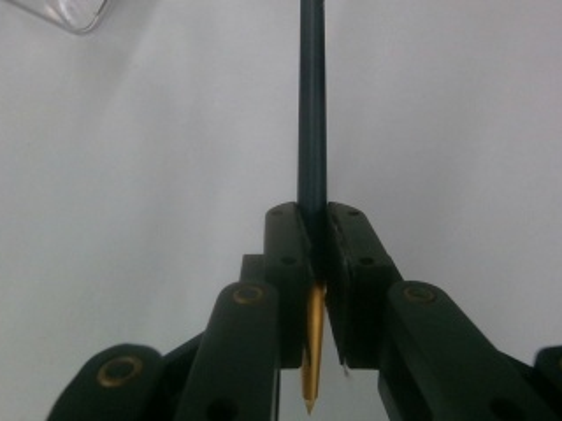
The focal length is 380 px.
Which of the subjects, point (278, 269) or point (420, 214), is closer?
point (278, 269)

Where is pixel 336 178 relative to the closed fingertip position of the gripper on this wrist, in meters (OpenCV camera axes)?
(0.019, -0.023, 0.074)

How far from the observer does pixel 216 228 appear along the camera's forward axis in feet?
0.597

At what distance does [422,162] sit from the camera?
19.2 centimetres

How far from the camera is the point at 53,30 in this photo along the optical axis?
0.182 meters

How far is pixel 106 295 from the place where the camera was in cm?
17.6

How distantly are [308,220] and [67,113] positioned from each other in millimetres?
149

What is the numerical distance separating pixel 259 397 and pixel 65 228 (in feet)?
0.531

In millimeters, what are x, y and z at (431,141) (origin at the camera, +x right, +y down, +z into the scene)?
(76, -35, 193)

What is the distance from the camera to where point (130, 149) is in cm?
18.1

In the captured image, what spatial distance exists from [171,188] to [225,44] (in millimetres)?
76

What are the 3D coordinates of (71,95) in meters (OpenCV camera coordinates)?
(-0.101, -0.055, 0.181)

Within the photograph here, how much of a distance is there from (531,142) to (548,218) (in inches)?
1.56

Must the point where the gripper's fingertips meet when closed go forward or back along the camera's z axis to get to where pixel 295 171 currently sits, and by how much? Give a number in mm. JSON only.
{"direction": "forward", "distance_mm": 73}

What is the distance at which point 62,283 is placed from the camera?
17.5 cm

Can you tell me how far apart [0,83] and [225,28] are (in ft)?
0.363

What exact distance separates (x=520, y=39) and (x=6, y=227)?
273 millimetres

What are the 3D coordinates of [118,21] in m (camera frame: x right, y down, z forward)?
(-0.080, -0.093, 0.185)

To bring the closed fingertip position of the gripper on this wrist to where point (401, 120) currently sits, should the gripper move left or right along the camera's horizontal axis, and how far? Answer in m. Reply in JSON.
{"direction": "right", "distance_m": 0.052}

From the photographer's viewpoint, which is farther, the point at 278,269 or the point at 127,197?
the point at 127,197

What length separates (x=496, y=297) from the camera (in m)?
0.190

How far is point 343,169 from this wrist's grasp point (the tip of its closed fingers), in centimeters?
8.3

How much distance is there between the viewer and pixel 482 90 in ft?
0.644

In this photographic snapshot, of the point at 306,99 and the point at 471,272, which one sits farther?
the point at 471,272

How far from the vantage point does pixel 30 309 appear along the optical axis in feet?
0.566
